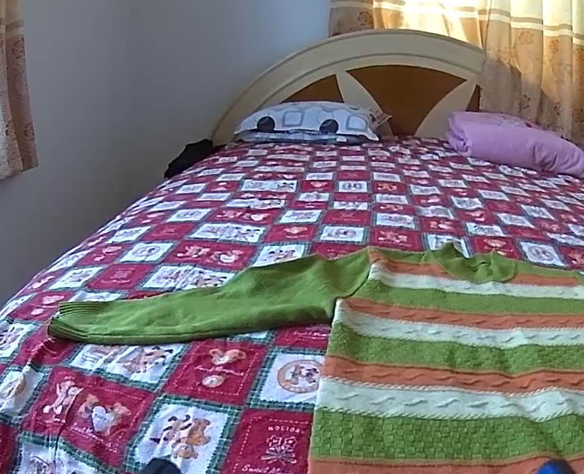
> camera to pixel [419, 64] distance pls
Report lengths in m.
1.852 m.
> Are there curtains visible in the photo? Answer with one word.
Yes
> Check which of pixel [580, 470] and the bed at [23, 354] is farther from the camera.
The bed at [23, 354].
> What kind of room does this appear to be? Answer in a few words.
A bedroom
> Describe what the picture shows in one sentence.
A striped green, orange and white knit sweater lies spread out on a bed with a red and white checked patterned cover, with a pillow and a folded pink item near the curved headboard.
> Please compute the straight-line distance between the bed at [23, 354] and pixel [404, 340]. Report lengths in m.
0.475 m.
